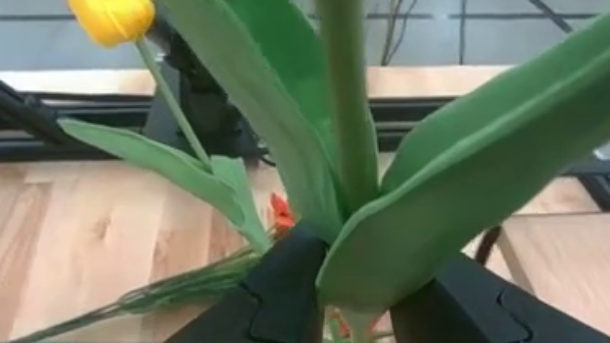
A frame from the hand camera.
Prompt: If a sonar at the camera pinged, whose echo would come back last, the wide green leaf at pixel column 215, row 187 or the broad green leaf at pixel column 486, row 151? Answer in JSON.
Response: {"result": "the wide green leaf"}

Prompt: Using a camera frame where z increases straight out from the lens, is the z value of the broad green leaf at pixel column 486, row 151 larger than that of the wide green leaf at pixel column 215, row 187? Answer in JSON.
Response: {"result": "no"}

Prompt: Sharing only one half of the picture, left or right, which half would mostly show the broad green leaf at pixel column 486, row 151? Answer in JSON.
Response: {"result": "right"}

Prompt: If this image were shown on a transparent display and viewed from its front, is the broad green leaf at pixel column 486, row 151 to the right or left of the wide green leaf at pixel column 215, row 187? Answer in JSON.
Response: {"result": "right"}

